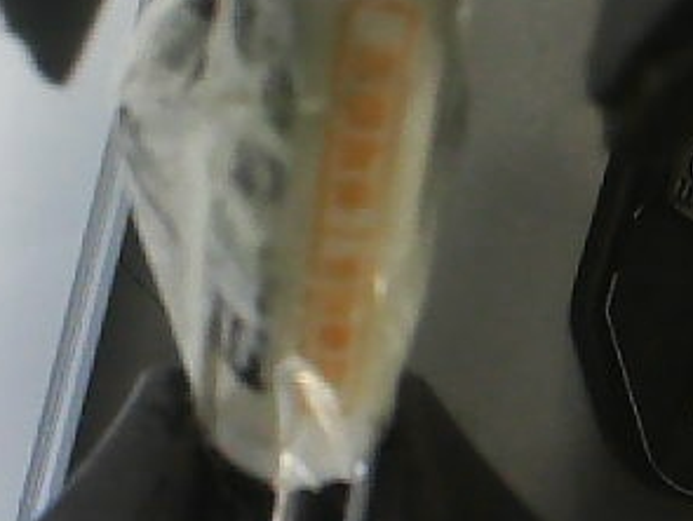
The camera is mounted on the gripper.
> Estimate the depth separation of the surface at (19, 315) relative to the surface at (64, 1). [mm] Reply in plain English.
The gap is 331 mm.
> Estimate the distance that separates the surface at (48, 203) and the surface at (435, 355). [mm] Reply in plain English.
Around 715 mm, point to point.
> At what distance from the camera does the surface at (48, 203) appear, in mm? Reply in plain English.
I'd estimate 395 mm.
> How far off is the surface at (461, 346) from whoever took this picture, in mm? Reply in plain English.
1073 mm.
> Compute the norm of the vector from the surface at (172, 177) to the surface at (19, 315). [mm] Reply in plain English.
Approximately 324 mm.
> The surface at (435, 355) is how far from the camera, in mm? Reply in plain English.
Its depth is about 1077 mm.
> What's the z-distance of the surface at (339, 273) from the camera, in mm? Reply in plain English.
88 mm.
